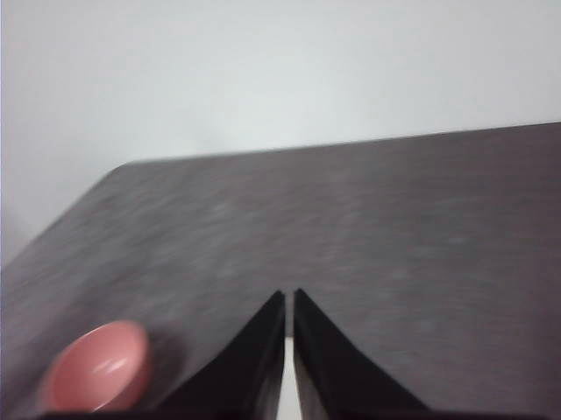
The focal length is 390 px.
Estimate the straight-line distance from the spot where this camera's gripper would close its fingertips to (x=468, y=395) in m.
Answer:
0.324

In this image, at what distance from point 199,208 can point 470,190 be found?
0.475 meters

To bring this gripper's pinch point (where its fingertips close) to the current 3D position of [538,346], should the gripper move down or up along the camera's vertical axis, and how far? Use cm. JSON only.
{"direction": "down", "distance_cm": 10.2}

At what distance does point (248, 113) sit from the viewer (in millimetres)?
836

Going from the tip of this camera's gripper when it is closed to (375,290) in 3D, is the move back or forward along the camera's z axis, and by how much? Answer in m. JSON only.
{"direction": "forward", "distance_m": 0.363}

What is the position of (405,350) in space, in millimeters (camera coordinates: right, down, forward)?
(123, 149, 415)

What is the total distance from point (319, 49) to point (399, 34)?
139 millimetres

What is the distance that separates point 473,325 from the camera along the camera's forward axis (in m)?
0.414

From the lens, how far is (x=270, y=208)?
69.3cm

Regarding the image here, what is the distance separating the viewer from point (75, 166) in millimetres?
1116

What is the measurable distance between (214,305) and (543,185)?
482 mm

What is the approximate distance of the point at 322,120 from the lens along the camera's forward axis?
785 millimetres

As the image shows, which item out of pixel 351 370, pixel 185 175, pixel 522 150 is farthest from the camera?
pixel 185 175

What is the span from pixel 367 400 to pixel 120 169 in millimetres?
1073

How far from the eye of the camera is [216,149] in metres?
0.920

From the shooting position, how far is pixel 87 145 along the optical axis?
41.30 inches

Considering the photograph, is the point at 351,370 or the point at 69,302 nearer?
the point at 351,370

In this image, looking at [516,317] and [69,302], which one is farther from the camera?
[69,302]

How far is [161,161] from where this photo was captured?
996 millimetres

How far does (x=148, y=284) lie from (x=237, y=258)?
5.80 inches

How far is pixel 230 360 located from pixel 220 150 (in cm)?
86.5

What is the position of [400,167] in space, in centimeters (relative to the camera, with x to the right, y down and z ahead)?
(19.2, -7.1, 67.5)

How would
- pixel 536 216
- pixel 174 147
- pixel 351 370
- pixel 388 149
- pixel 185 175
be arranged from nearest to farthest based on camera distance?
pixel 351 370
pixel 536 216
pixel 388 149
pixel 185 175
pixel 174 147

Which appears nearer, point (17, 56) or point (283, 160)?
point (283, 160)

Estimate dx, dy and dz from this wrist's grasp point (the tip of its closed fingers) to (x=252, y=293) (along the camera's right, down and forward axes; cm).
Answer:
(-4.8, 8.7, 41.9)

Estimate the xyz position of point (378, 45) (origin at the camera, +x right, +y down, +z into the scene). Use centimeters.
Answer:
(15.2, -27.6, 66.7)

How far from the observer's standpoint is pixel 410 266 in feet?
1.641
